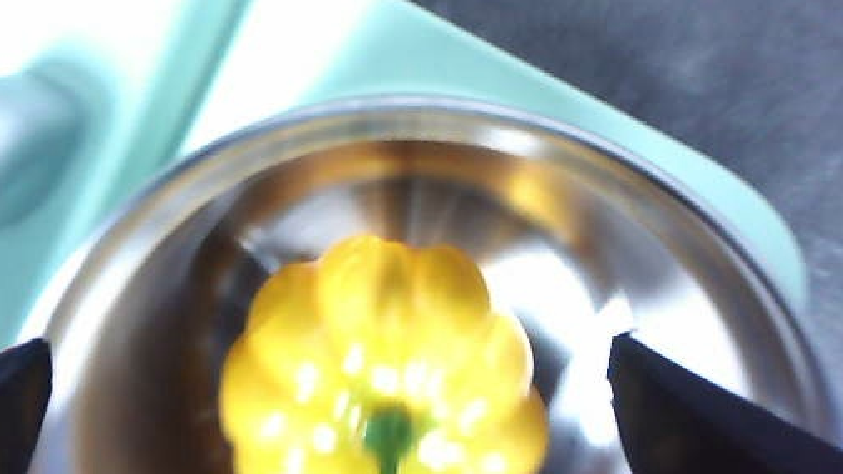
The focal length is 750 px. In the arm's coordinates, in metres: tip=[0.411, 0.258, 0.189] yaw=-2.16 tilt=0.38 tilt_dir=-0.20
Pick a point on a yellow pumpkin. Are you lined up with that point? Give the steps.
Yellow pumpkin: pixel (381, 408)
Where the gripper would land: (360, 309)
Gap right in the image ≈ 0.005 m
Gap up in the image ≈ -0.021 m
Image right, in the arm's axes = (cos(yaw), sin(yaw)) = (cos(-2.16), sin(-2.16)) = (-0.556, -0.831)
Image up, in the arm's axes = (-sin(yaw), cos(yaw)) = (0.831, -0.556)
Move = gap right × image right + gap up × image up = 0.005 × (-0.556, -0.831) + (-0.021) × (0.831, -0.556) = (-0.020, 0.008) m
Target = tip + move = (0.411, 0.258) + (-0.020, 0.008) = (0.391, 0.266) m
Distance to move = √((-0.020)² + 0.008²) = 0.022 m
Lined up (within 0.02 m)? 0.022 ≥ 0.02, so no
